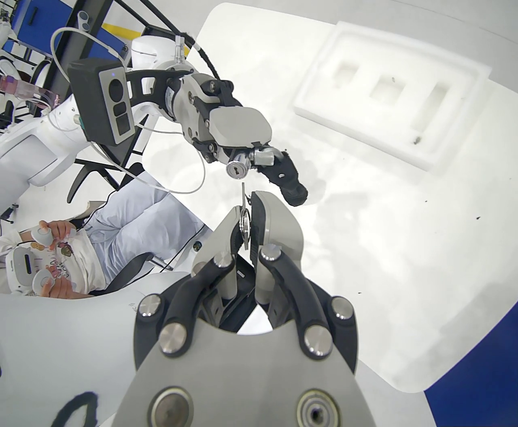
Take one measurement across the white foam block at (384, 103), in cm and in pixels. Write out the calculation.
Physical size ≈ 21.7 cm
Opposite edges: (367, 143), (412, 39)
Apparent size = sqrt((412 - 367)^2 + (143 - 39)^2) = 113 px
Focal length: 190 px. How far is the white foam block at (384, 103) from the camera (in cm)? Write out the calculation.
Distance = focal length * physical size / apparent size = 190 * 21.7 / 113 = 36.5 cm
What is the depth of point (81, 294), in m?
0.659
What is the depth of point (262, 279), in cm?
8.4
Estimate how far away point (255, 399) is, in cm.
4.7
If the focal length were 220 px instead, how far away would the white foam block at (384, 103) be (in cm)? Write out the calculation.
Distance = focal length * physical size / apparent size = 220 * 21.7 / 113 = 42.2 cm
